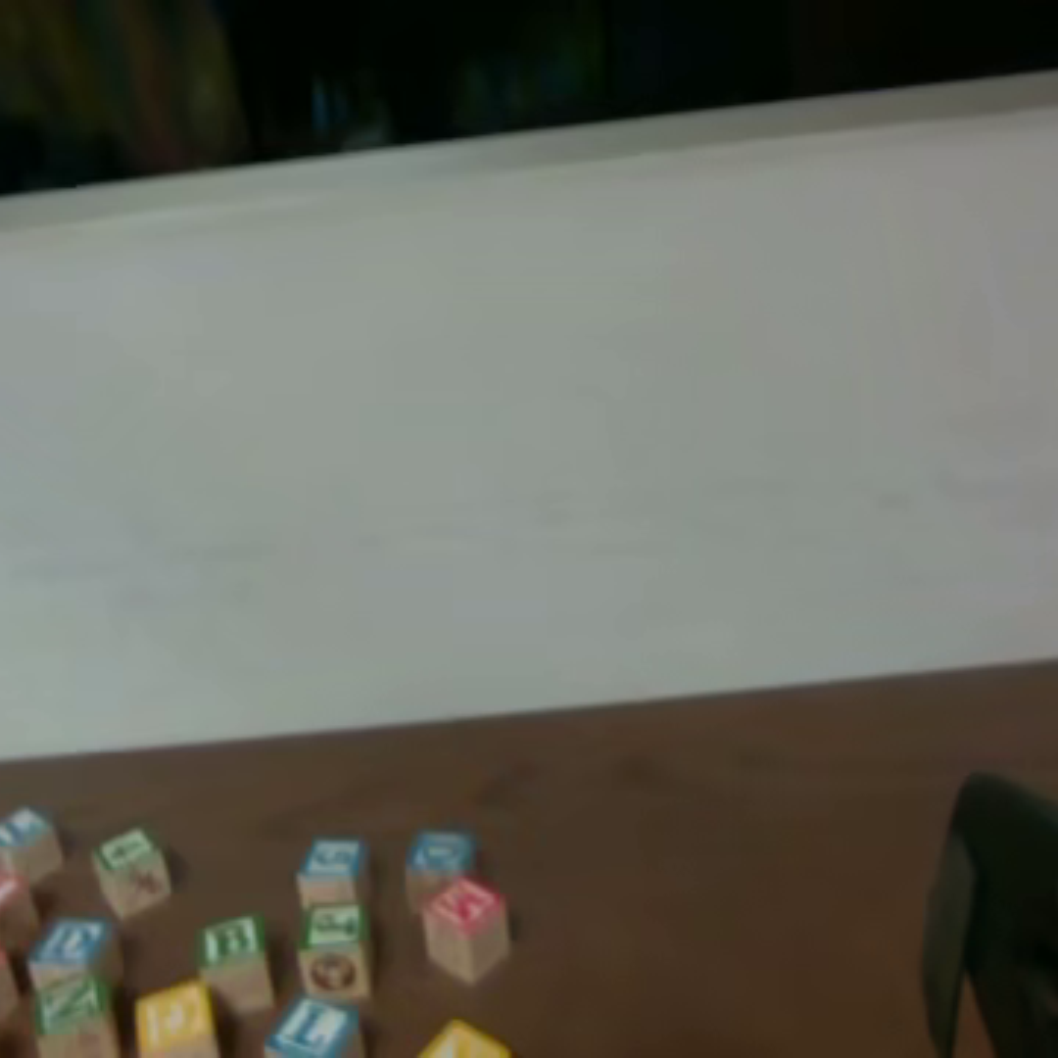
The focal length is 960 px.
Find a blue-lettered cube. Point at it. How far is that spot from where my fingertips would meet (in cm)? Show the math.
Where the fingertips would meet: pixel (441, 874), depth ~ 9.5 cm
Blue-lettered cube: pixel (77, 953), depth ~ 44.8 cm
Forward = object depth - fingertip depth = 44.8 - 9.5 = 35.3 cm
Right of the fingertips ~ -17.3 cm
Down from the fingertips ~ 16.8 cm
Distance = sqrt(forward**2 + right**2 + down**2) = sqrt(35.3**2 + (-17.3)**2 + 16.8**2) = 42.8 cm
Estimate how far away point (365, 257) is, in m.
0.57
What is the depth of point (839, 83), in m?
0.71
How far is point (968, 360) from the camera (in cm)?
58.3
